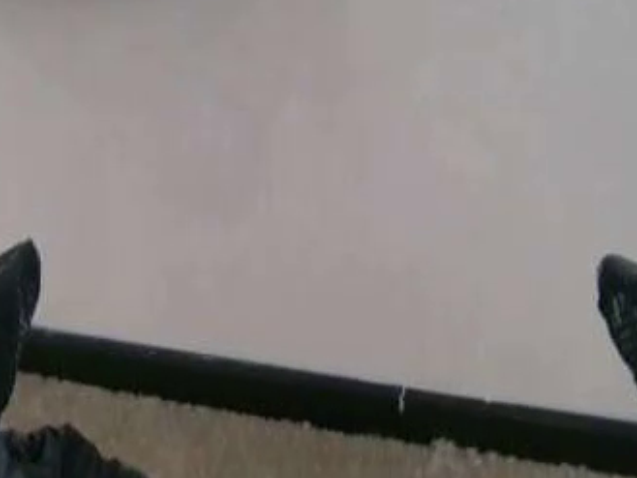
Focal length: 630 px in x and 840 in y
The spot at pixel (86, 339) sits 23 in from the camera.
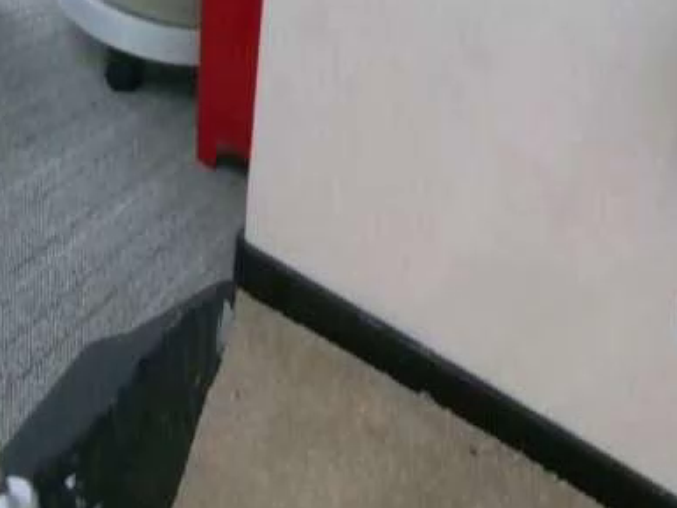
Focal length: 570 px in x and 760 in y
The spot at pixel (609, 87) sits 19 in from the camera.
